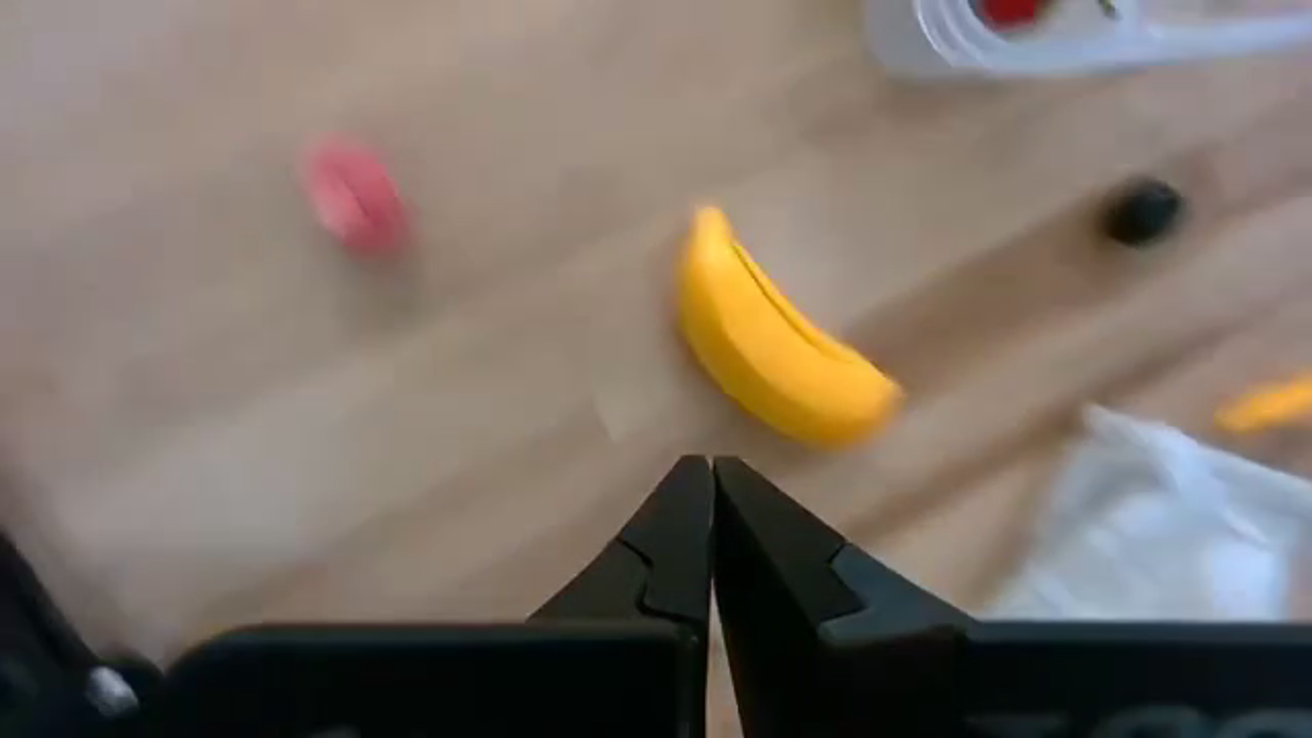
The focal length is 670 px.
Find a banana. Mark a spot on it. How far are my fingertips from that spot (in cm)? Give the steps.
Where the fingertips would meet: at (722, 491), depth ≈ 11.0 cm
Banana: at (780, 359), depth ≈ 21.6 cm
Forward = object depth − fingertip depth = 21.6 − 11.0 = 10.6 cm
Right of the fingertips ≈ 2.9 cm
Down from the fingertips ≈ -2.4 cm
Straight-line distance = √(forward² + right² + down²) = √(10.6² + 2.9² + (-2.4)²) = 11.2 cm
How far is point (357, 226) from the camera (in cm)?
19.2
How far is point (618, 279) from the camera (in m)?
0.23
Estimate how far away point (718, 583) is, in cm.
9.1
